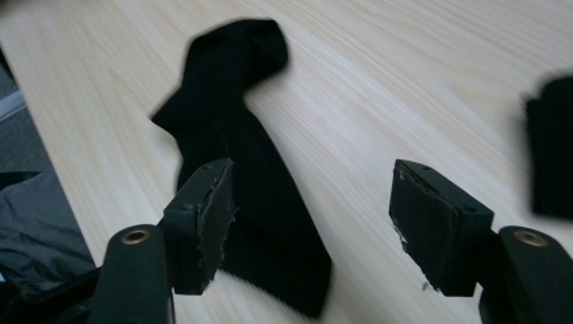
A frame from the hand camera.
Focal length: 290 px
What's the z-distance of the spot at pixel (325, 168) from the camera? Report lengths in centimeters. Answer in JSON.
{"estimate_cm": 18.2}
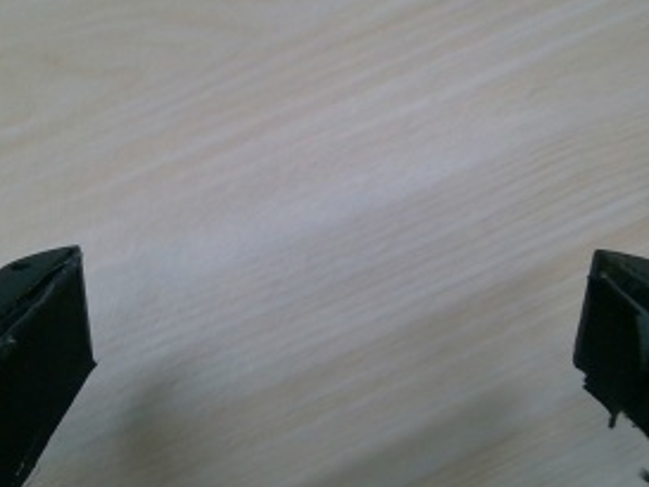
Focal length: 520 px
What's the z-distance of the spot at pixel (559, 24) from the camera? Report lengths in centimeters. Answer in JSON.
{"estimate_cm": 16.6}
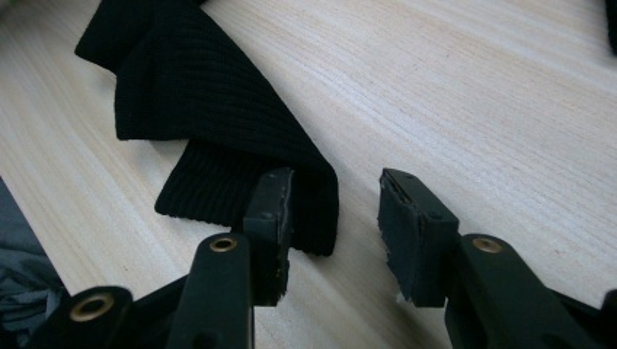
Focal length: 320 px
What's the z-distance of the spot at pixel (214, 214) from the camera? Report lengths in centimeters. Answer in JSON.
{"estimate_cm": 11.0}
